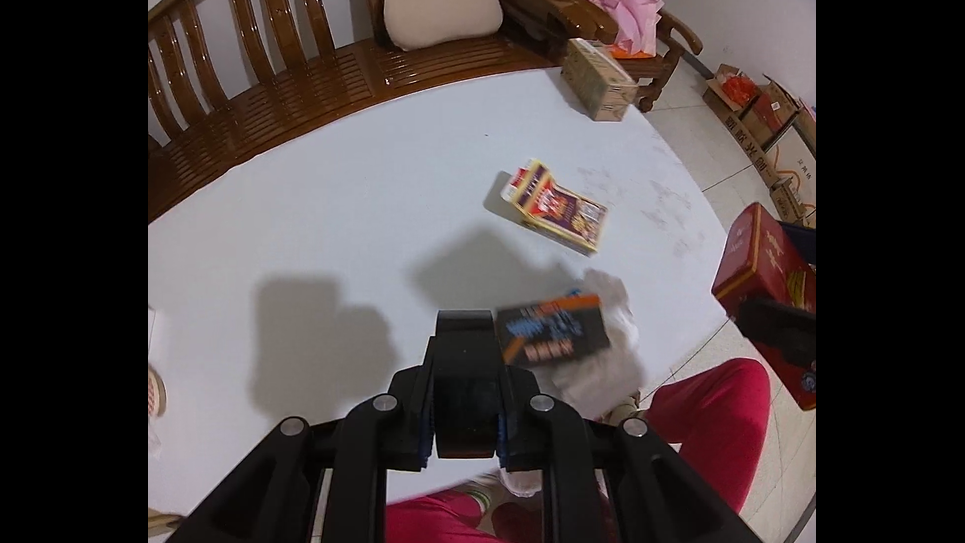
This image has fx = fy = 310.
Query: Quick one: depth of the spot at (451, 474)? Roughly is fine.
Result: I'd estimate 0.23 metres.
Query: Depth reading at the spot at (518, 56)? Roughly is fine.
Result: It's about 0.79 metres away.
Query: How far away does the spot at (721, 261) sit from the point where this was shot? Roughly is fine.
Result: Close to 0.33 metres.
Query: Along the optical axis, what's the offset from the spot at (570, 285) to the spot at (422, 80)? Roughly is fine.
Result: The spot at (422, 80) is 0.43 metres farther back.
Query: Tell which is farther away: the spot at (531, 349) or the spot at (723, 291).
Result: My answer is the spot at (723, 291).
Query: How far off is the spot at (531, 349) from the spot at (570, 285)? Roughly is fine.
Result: Somewhere around 0.10 metres.
